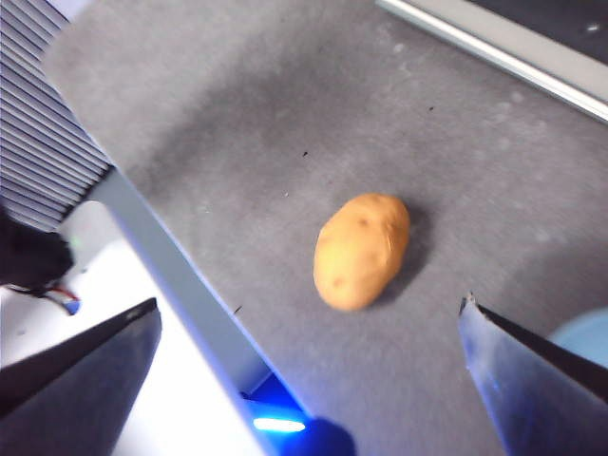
lateral gap from the fingertips to the potato:
3.6 centimetres to the right
the potato along-axis offset from the gripper tips:
16.1 centimetres
